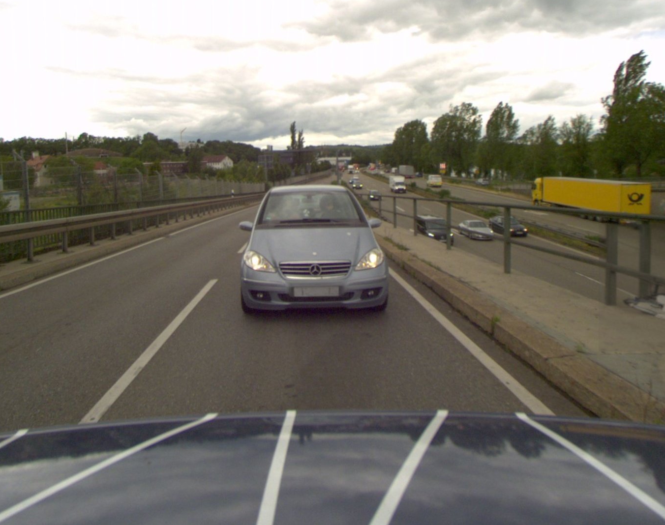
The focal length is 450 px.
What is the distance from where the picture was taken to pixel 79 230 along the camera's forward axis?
33.0 feet

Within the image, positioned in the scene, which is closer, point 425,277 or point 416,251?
point 425,277

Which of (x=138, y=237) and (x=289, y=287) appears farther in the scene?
(x=138, y=237)

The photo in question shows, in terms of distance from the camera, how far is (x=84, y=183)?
1205 centimetres

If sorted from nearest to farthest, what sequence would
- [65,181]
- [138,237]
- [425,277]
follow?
[425,277], [65,181], [138,237]

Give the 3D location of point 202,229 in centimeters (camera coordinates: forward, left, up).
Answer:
(1754, 532, 132)

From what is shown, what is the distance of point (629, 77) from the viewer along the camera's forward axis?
221 feet

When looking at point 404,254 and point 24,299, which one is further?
point 404,254

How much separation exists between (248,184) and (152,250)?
35.8m

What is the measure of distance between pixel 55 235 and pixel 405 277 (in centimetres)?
731

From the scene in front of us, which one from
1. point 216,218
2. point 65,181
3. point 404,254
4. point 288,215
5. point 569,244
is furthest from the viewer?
point 569,244

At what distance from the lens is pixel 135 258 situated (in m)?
10.7

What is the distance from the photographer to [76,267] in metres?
9.12

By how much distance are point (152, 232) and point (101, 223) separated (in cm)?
407

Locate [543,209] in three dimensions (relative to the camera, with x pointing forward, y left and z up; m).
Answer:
(55.82, -24.60, 6.71)

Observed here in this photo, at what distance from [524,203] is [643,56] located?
2950 cm

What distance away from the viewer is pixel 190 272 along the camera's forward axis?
8.77 m

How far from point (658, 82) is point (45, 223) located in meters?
71.9

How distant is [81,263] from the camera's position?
9294 millimetres

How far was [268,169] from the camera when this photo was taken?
6795cm

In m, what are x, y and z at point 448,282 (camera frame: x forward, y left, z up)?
(7.01, -1.66, -0.25)

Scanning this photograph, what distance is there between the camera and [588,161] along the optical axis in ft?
271

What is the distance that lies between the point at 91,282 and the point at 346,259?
5.24 m
